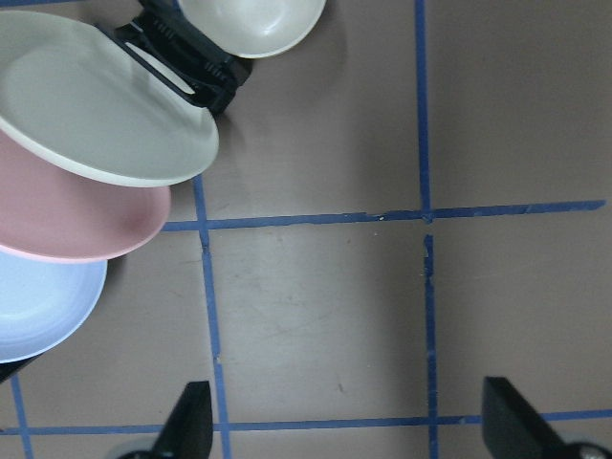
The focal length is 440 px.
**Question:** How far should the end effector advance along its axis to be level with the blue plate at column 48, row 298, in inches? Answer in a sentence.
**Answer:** The forward offset of the blue plate at column 48, row 298 from the gripper's fingertips along the gripper's pointing direction is 12 inches.

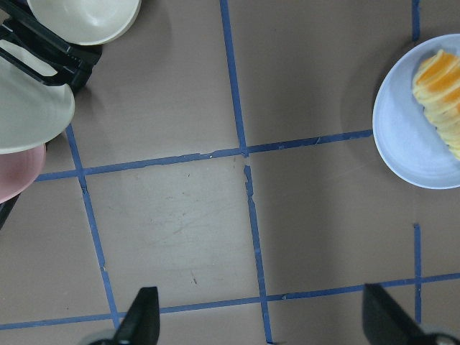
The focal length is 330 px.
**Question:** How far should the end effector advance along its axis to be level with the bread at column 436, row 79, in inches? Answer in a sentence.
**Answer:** The forward offset of the bread at column 436, row 79 from the gripper's fingertips along the gripper's pointing direction is 10 inches.

